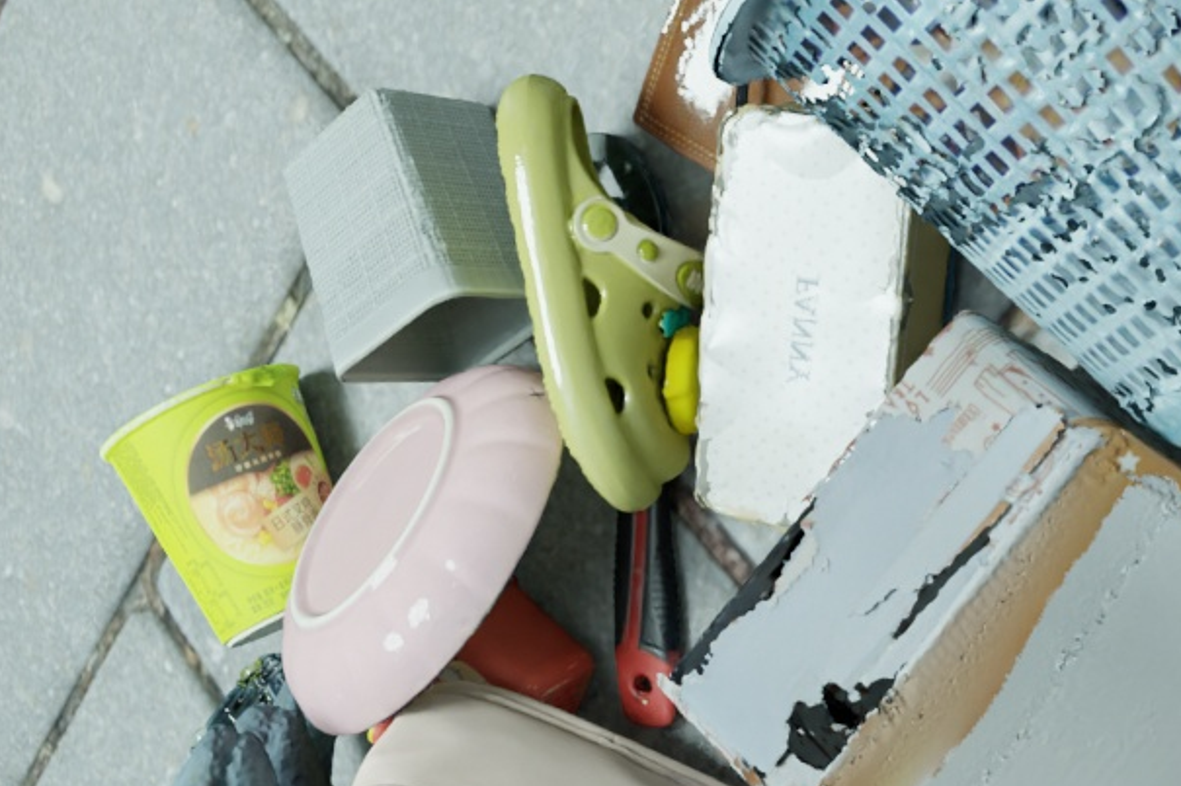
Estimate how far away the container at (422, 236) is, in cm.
84.5
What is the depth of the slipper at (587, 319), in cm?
75.4
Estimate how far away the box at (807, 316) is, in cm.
70.7
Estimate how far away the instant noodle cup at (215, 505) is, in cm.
93.5
